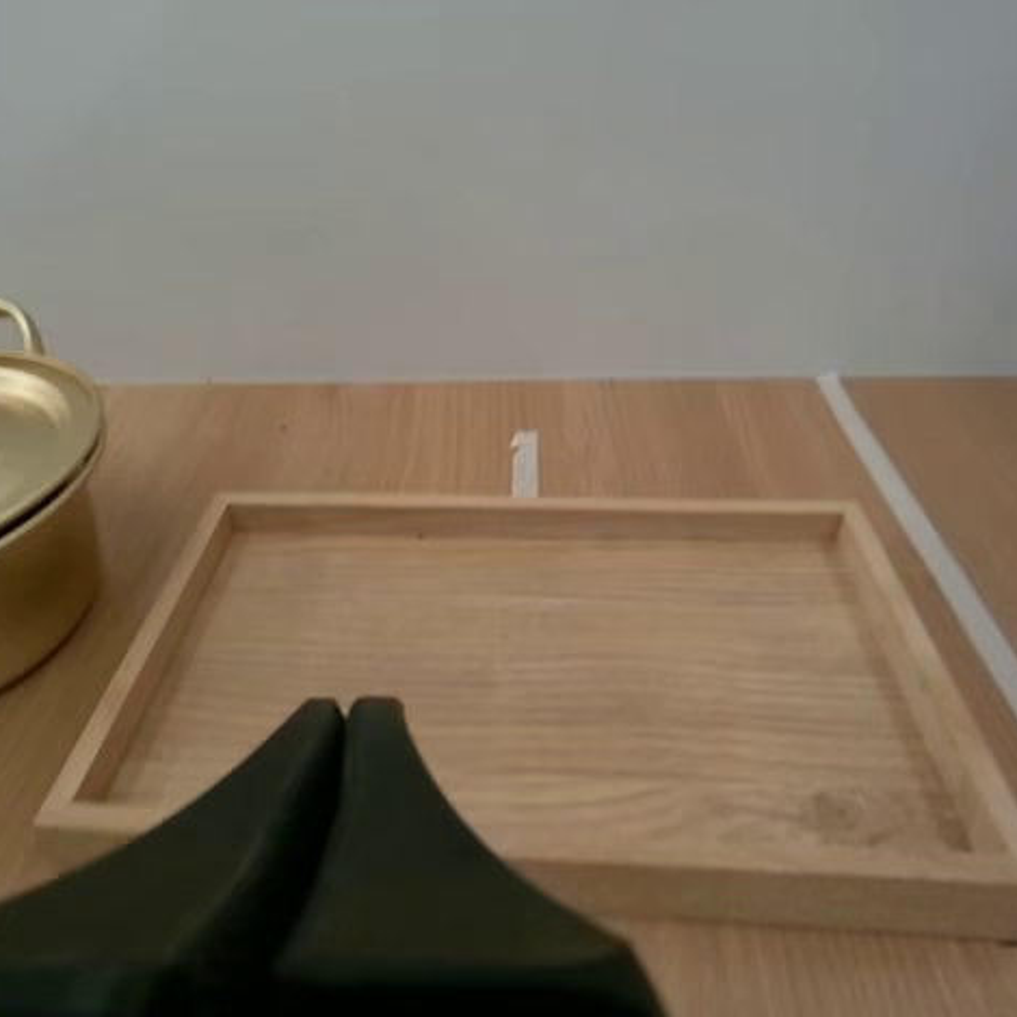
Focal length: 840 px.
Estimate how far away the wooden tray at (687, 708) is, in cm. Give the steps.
Real size: about 26.0 cm
Opposite edges: (118, 673), (975, 723)
Size in pixels = sqrt((975 - 118)^2 + (723 - 673)^2) = 858 px
Distance from the camera = focal length * real size / size in pixels = 840 * 26.0 / 858 = 25.5 cm
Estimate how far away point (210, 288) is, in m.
0.46
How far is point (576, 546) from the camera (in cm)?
33.6
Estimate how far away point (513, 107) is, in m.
0.39
